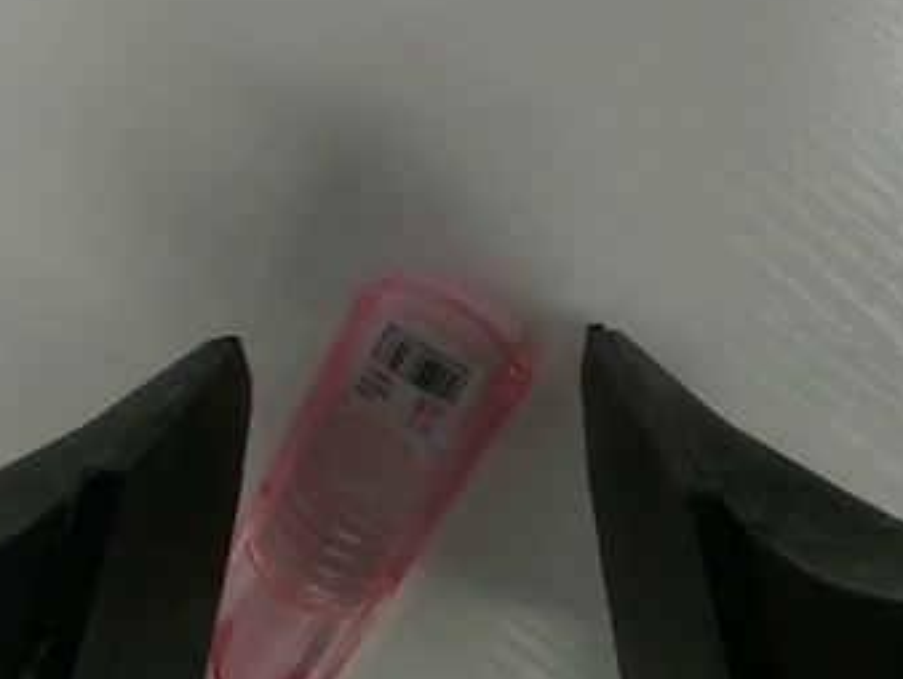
<question>how far is the pink capped marker at <370, 511> away from the gripper tips
Reply in plain English.</question>
<answer>The separation between the fingertips and the pink capped marker at <370, 511> measures 2.2 cm.</answer>
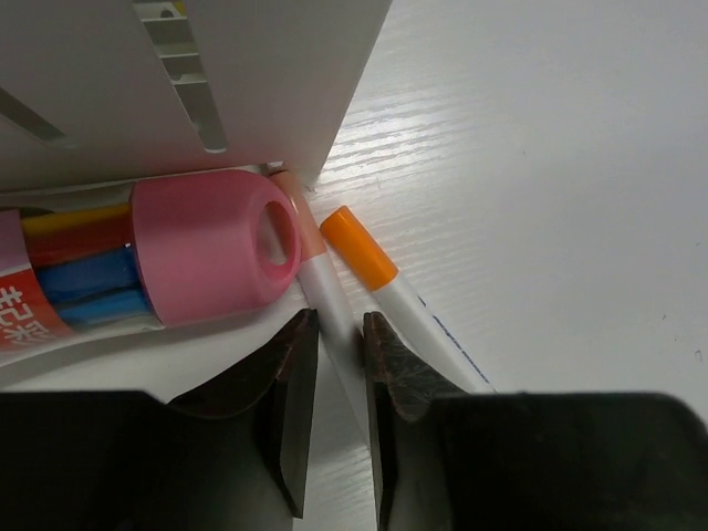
<question>how far is the orange cap at <382, 279> away from the gripper tips
Reply in plain English.</question>
<answer>The separation between the fingertips and the orange cap at <382, 279> measures 2.0 cm.</answer>
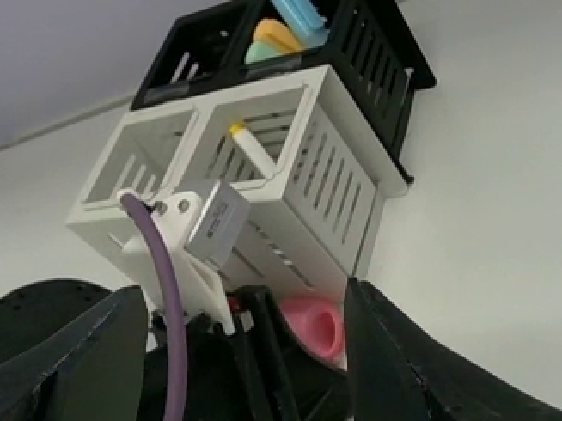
<question>how far is the organiser at <265, 181> away from the gripper tips
Reply in plain English.</question>
<answer>The separation between the fingertips and the organiser at <265, 181> measures 23.7 cm.</answer>
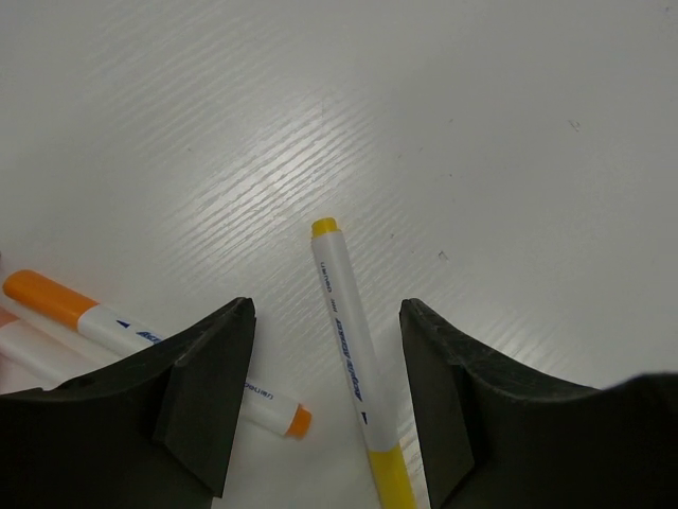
<question>how far is the orange cap at <64, 300> away from the gripper tips
Reply in plain English.</question>
<answer>The separation between the fingertips and the orange cap at <64, 300> measures 9.6 cm.</answer>
